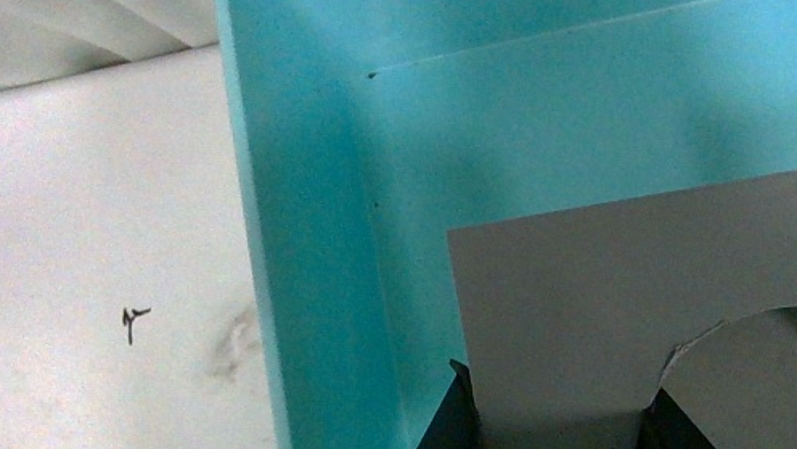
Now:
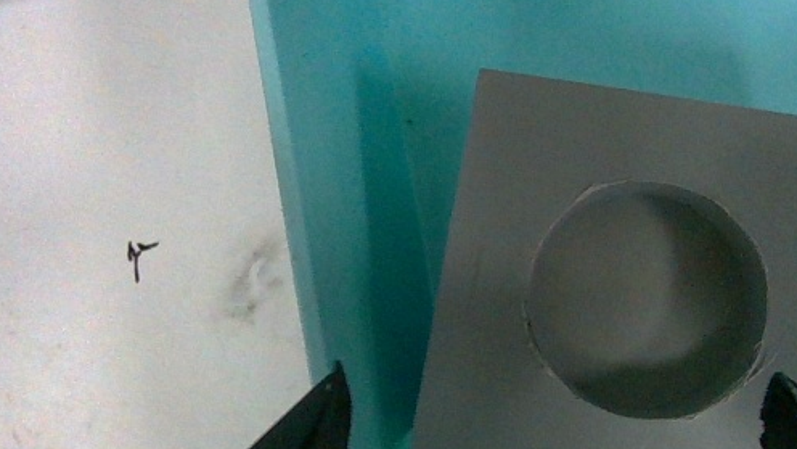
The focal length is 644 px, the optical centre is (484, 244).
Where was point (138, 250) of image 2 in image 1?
[133, 315]
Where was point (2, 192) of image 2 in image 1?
[10, 263]
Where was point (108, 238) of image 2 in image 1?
[104, 305]
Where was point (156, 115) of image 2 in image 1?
[151, 194]
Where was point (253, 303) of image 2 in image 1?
[233, 363]
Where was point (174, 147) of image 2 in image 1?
[166, 223]
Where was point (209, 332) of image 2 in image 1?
[194, 390]
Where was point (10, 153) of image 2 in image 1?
[18, 228]
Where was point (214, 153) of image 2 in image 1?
[202, 229]
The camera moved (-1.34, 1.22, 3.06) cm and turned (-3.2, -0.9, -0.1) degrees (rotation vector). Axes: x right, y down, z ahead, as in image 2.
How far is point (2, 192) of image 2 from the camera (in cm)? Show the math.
Match in image 1: (10, 263)
Lens distortion: small
Without the rotation = (10, 263) rotated by (3.2, 0.9, 0.1) degrees = (25, 226)
Disparity in y = 226 − 192 = 34 px
Pixels from centre = 226 − 244 = -18 px
Depth = (focal length × move down − pixels from centre × move ahead) ÷ disparity = (644 × 1.22 − (-18) × 3.06) ÷ 34 = (785.68 − (-55.08)) ÷ 34 = 840.76 ÷ 34 = 24.7 cm
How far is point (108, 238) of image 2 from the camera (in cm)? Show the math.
Match in image 1: (104, 305)
Lens distortion: small
Without the rotation = (104, 305) rotated by (3.2, 0.9, 0.1) degrees = (119, 268)
Disparity in y = 268 − 238 = 30 px
Pixels from centre = 268 − 244 = 24 px
Depth = (focal length × move down − pixels from centre × move ahead) ÷ disparity = (644 × 1.22 − 24 × 3.06) ÷ 30 = (785.68 − 73.44) ÷ 30 = 712.24 ÷ 30 = 23.7 cm
